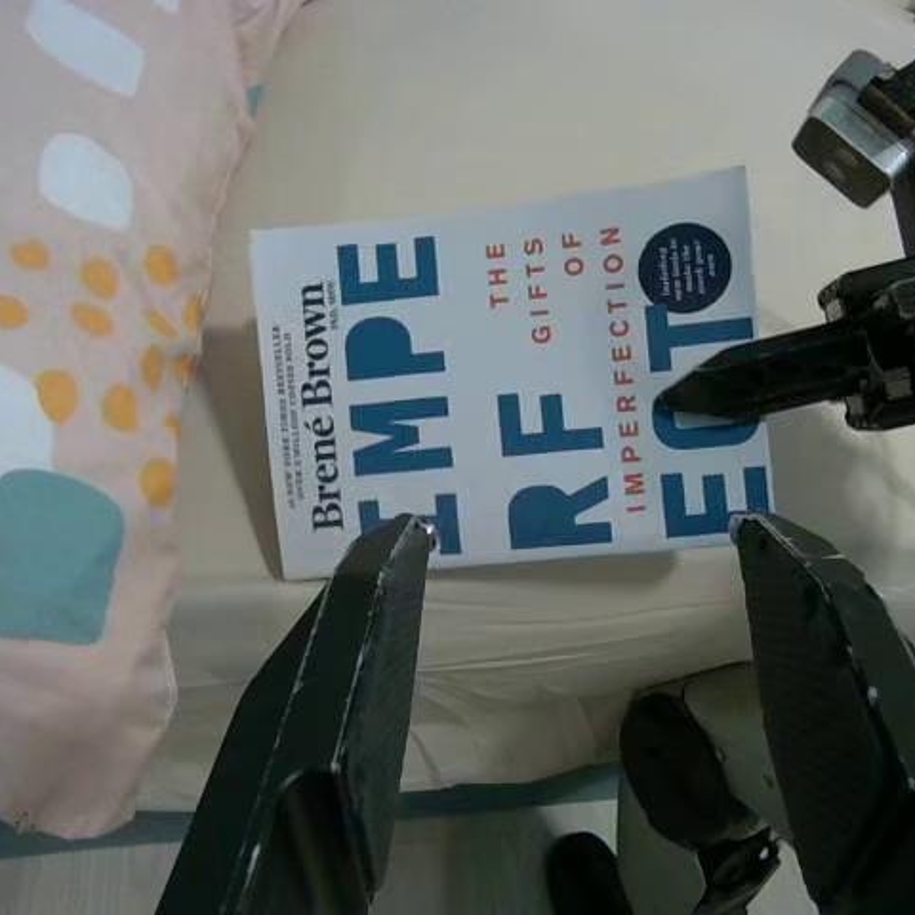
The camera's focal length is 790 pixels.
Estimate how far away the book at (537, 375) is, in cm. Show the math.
Physical size ≈ 16.3 cm
Edges: (266, 402), (702, 359)
Size in the image = √((702 - 266)² + (402 - 359)²) = 438 px
Depth = focal length · physical size / size in the image = 790 · 16.3 / 438 = 29.4 cm
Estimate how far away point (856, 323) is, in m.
0.281
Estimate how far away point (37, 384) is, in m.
0.235
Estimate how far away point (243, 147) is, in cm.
41.4
